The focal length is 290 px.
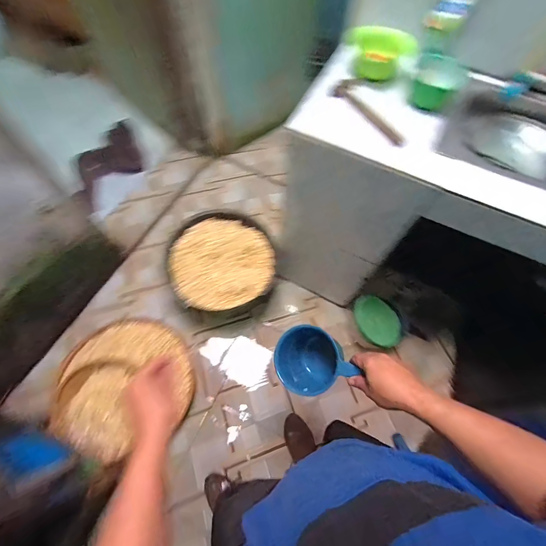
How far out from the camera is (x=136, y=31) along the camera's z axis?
141.0 cm

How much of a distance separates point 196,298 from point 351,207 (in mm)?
685

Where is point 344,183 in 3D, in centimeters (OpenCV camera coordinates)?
(23.2, -28.9, 93.9)

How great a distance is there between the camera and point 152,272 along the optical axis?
1489 mm

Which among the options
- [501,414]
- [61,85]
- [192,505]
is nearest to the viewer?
[192,505]

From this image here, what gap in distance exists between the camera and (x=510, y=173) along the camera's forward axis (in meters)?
0.69

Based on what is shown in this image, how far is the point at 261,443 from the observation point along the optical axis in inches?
48.31

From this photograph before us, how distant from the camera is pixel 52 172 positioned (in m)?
1.70

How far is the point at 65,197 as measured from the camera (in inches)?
52.25

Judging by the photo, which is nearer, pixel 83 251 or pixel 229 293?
pixel 229 293

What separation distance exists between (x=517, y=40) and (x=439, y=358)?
1.18m

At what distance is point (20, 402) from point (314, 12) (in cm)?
216.5

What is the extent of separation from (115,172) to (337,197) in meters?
1.36

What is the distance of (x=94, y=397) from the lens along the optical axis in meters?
1.13

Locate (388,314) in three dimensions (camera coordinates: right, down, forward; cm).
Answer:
(51.5, 18.4, 129.6)

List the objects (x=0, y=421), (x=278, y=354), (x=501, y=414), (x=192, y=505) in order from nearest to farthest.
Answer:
(x=278, y=354)
(x=0, y=421)
(x=192, y=505)
(x=501, y=414)

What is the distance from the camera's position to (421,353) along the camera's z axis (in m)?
1.35

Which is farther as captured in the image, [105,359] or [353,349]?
[353,349]

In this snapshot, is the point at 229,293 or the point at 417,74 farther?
the point at 229,293

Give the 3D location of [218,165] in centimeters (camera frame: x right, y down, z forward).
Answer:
(-32.4, -64.4, 174.2)

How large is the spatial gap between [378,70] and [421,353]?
1.16 meters

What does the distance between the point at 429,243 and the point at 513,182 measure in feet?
2.01

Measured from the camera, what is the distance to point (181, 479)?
1.09 meters
